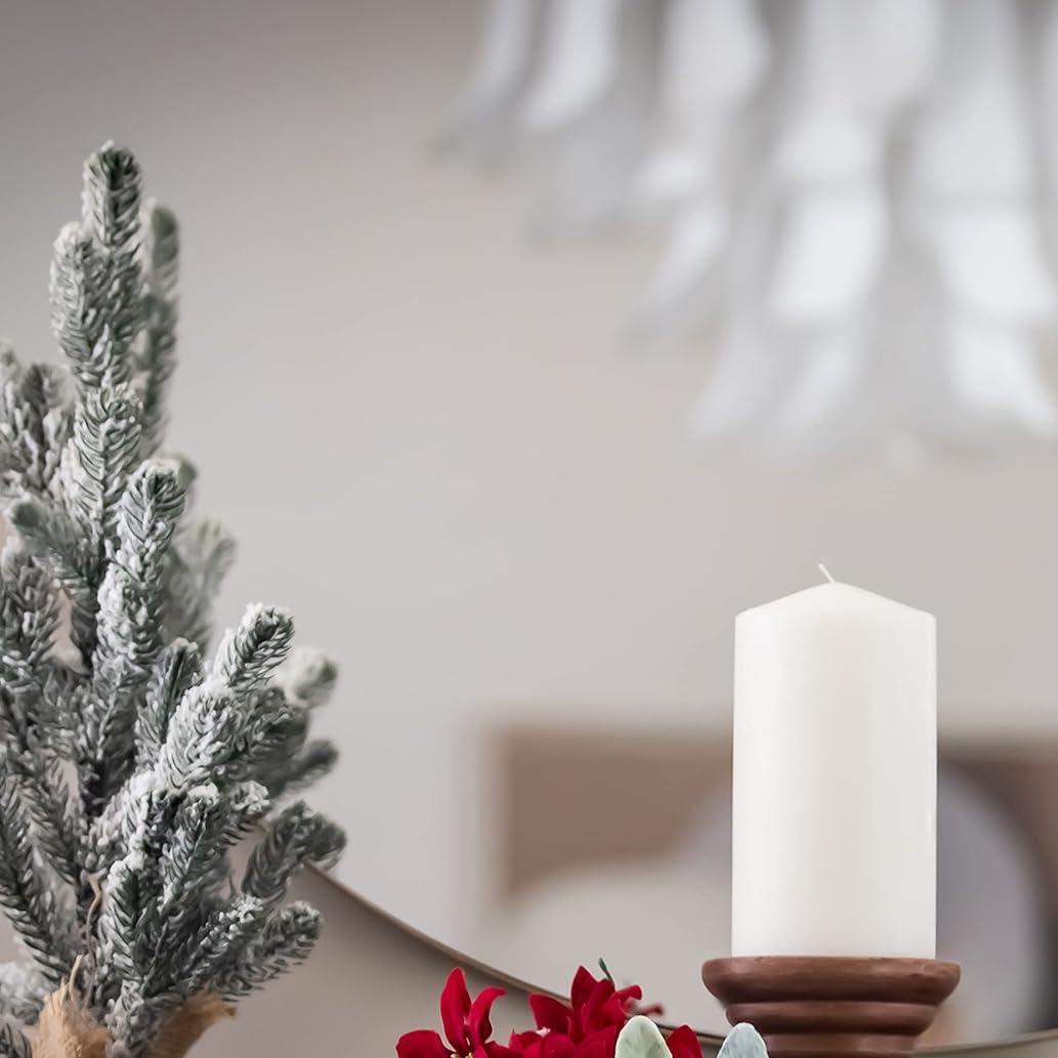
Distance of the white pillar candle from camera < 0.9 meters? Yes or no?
no

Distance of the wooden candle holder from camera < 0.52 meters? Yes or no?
no

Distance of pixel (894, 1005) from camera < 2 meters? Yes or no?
yes

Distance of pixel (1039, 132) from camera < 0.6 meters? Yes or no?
no

